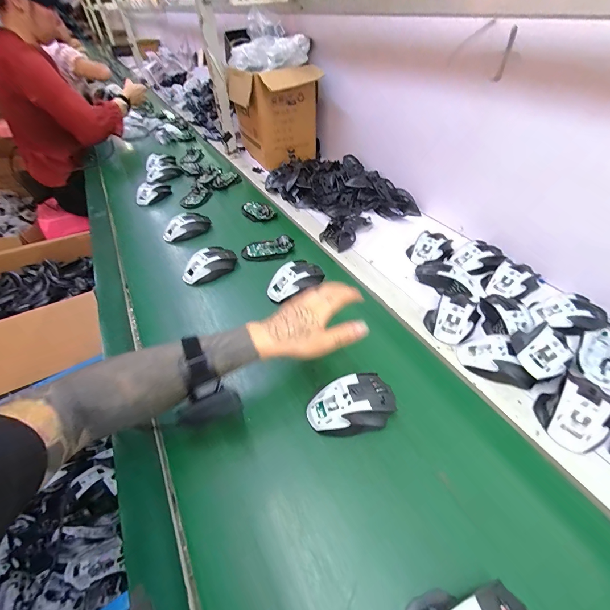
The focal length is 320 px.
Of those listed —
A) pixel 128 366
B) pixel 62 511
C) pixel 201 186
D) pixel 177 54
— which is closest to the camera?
pixel 128 366

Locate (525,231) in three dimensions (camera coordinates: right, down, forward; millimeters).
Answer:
(434, -143, 629)

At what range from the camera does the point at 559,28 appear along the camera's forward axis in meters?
0.473

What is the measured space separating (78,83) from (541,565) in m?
2.695

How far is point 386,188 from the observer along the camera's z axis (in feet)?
2.762

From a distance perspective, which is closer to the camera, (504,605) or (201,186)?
(504,605)

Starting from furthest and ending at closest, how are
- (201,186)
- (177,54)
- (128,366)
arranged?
(177,54)
(201,186)
(128,366)

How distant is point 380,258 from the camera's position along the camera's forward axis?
684 millimetres

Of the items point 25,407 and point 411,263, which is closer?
point 25,407

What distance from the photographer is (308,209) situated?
2.751 feet

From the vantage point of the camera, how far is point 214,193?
3.058 feet

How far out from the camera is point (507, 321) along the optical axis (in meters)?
0.503

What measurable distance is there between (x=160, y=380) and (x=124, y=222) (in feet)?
2.282

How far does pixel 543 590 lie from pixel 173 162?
4.240 feet

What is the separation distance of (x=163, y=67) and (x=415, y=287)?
2.606m

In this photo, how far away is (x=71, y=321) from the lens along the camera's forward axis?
82.9cm

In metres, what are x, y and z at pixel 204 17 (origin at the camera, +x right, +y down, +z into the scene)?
(-0.286, -0.816, 0.903)

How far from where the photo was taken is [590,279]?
56.8 centimetres

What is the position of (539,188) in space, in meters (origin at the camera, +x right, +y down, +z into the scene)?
(0.436, -0.216, 0.595)

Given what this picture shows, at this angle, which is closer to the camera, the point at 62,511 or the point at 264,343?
the point at 264,343

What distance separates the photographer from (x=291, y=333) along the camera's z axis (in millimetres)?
402

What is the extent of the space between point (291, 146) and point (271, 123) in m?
0.097

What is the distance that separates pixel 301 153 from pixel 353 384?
0.874 metres
